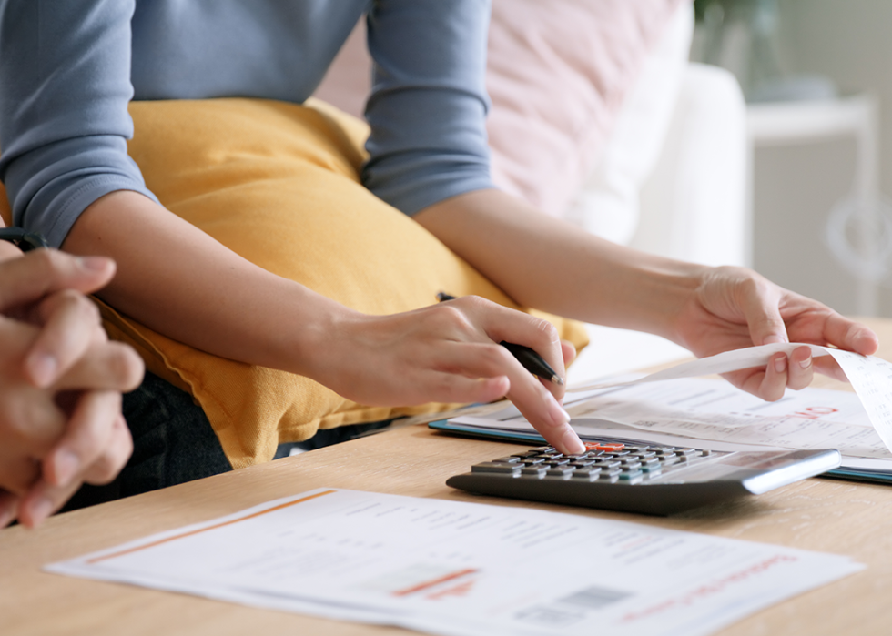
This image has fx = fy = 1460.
In this image, the depth of the calculator seen at (640, 476) is roughly 24.2 in.
The estimate for the length of the calculator seen at (640, 476) is 6.6 in.
